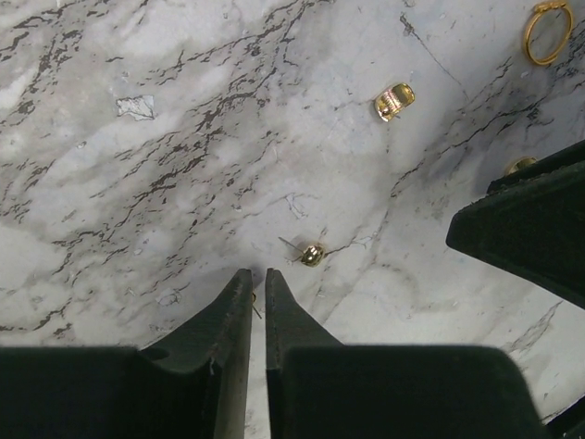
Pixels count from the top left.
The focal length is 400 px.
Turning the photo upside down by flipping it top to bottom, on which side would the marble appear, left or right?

Left

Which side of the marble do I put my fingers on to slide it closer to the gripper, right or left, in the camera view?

Left

